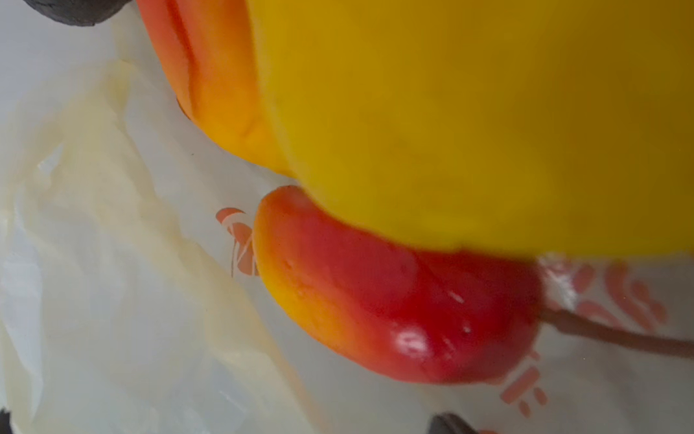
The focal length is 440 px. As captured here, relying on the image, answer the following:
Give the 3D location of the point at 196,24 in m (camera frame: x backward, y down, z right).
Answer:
(-0.089, -0.040, -0.033)

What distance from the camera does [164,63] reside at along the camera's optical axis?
0.103 metres

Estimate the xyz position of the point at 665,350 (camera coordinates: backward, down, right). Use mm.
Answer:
(-120, 26, 65)

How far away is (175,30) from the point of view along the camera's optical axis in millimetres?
94

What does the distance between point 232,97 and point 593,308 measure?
0.321 feet

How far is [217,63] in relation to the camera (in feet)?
0.305

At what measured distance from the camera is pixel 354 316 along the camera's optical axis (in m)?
0.109

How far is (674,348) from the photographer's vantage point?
0.118m

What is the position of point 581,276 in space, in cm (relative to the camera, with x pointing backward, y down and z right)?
(-12.2, 1.2, 5.1)

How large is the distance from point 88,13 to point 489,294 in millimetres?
161

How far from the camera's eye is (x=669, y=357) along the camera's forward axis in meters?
0.120

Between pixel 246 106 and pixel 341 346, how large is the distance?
0.061 meters

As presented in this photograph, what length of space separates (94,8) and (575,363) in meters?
0.189

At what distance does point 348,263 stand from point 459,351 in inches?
1.10

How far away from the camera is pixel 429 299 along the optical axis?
10.3cm

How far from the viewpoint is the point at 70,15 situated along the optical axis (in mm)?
145

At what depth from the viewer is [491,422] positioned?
17.8cm
